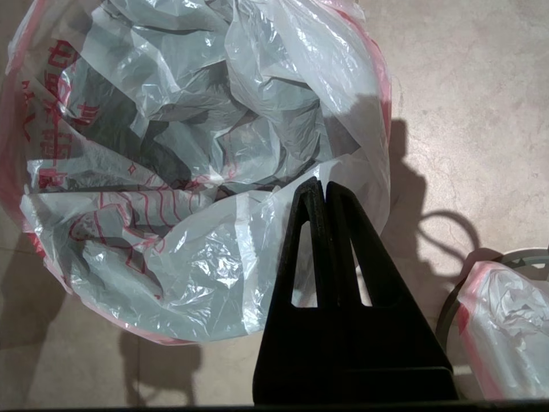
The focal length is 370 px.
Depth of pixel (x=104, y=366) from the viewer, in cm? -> 64.9 centimetres
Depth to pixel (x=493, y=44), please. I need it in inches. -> 16.2 inches
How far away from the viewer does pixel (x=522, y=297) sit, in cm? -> 37.6 centimetres
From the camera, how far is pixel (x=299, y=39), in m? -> 0.183 metres
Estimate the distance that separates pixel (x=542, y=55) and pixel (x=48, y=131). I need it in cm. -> 49.6 centimetres
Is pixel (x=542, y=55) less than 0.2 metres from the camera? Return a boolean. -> false
